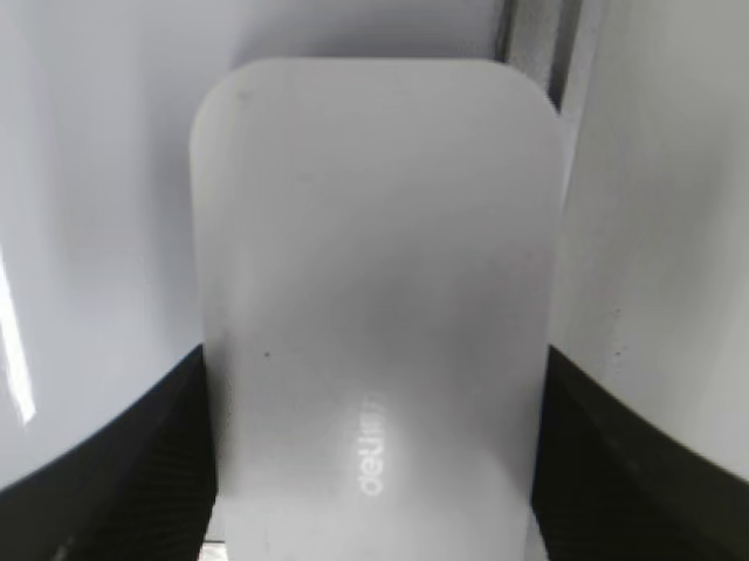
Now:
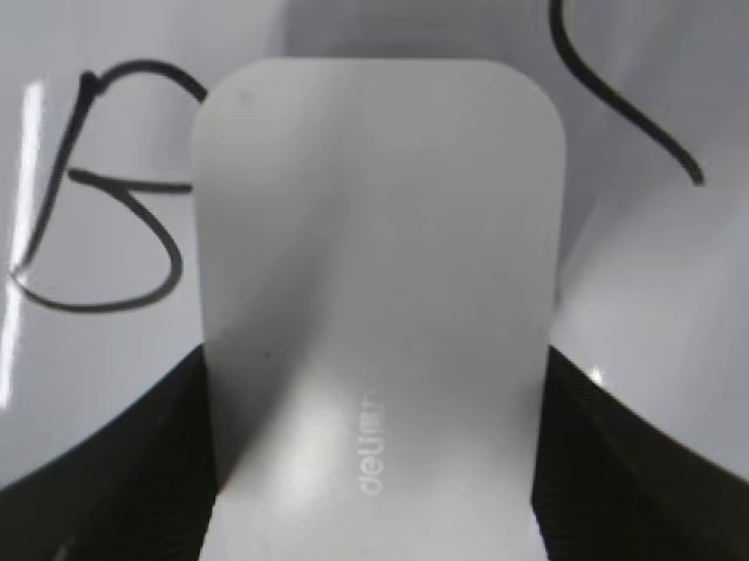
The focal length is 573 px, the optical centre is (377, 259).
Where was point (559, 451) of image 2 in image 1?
on the gripper
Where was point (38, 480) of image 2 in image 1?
on the gripper
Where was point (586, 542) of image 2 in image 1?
on the gripper
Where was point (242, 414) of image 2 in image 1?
moved
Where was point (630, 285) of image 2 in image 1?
out of view
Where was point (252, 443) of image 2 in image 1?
moved
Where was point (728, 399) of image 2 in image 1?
out of view
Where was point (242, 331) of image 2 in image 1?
moved
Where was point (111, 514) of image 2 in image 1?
on the gripper
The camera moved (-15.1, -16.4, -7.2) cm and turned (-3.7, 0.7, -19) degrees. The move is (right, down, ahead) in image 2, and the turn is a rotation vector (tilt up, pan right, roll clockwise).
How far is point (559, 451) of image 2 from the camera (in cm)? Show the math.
Same point in image 1: it moves with the camera, so can't triangulate
Estimated depth: about 9.3 cm
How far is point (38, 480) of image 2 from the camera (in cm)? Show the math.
Same point in image 1: it moves with the camera, so can't triangulate
Estimated depth: about 7.3 cm
